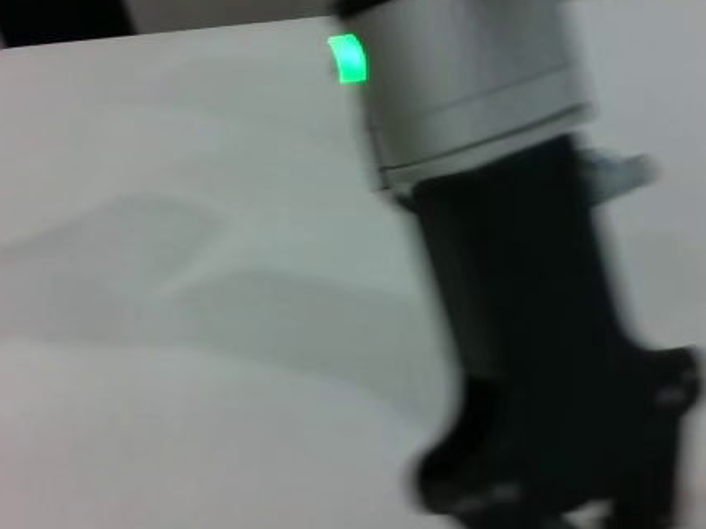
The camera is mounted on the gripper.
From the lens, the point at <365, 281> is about 19.0 in away.
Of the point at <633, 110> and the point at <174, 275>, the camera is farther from the point at <633, 110>.
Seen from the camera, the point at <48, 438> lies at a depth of 16.2 in.
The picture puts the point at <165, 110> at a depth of 24.9 in.
